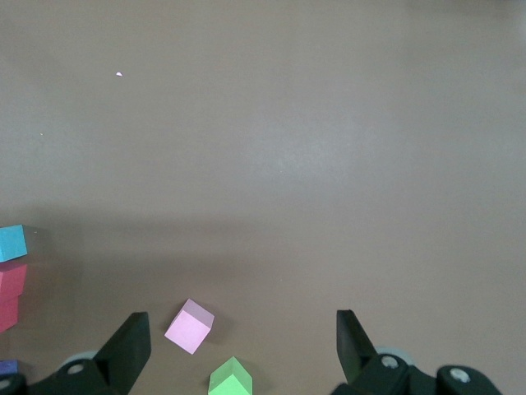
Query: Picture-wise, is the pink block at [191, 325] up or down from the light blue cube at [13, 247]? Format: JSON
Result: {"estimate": "down"}
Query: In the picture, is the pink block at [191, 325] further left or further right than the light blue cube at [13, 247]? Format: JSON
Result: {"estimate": "right"}
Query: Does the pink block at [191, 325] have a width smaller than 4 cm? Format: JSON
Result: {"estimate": false}
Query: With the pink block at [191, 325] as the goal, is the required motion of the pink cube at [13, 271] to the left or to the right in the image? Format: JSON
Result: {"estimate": "right"}
